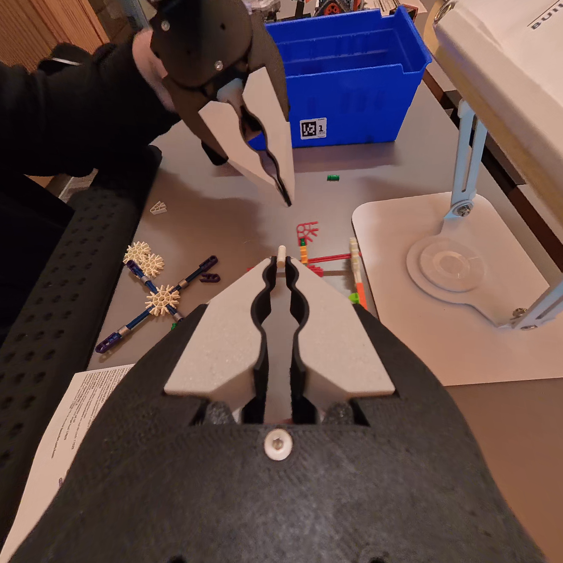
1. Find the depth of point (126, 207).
About 13.6 in.
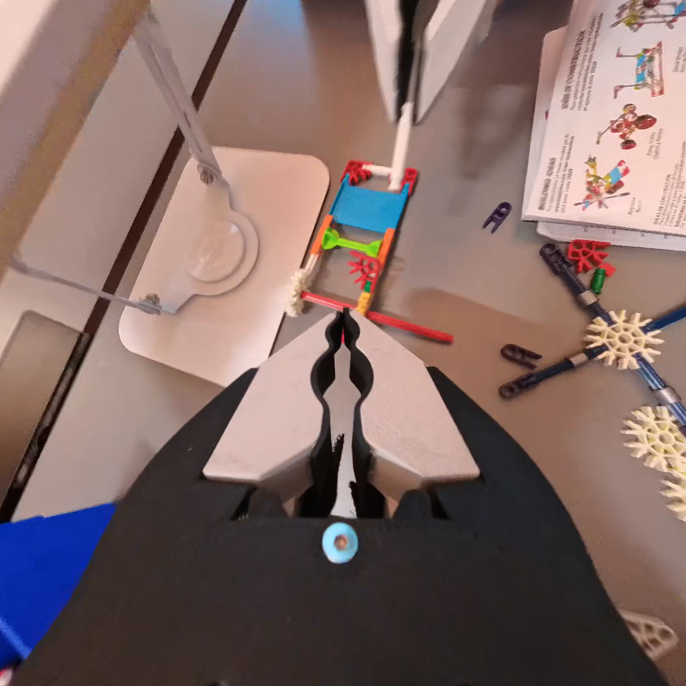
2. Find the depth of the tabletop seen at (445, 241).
About 9.1 in.
